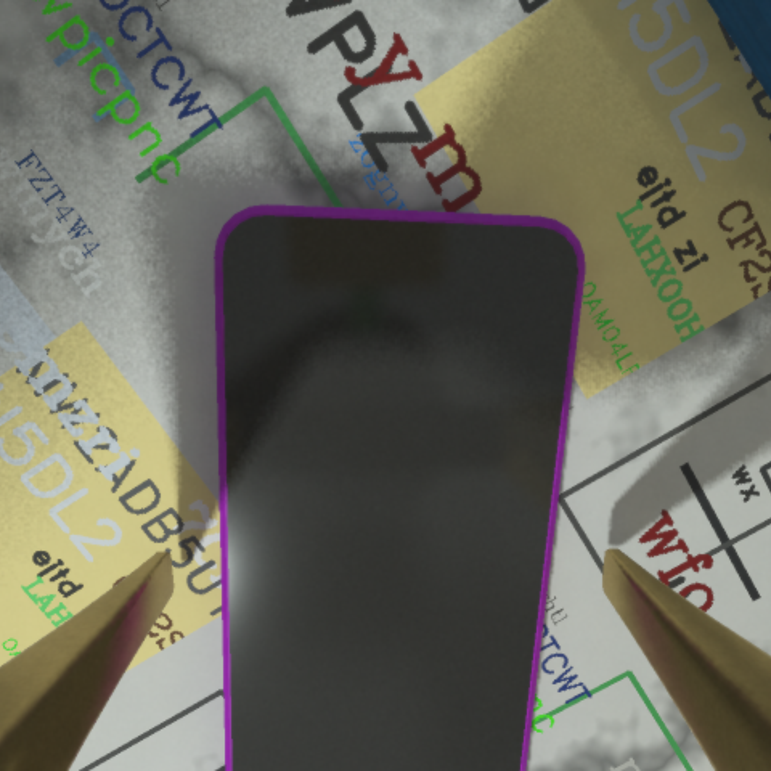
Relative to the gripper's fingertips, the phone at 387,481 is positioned 0.00m to the right, 0.02m up and 0.00m back.
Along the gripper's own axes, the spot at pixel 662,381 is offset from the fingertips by 0.06m to the right, 0.04m up and 0.01m forward.
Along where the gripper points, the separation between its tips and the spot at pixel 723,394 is 0.01m.
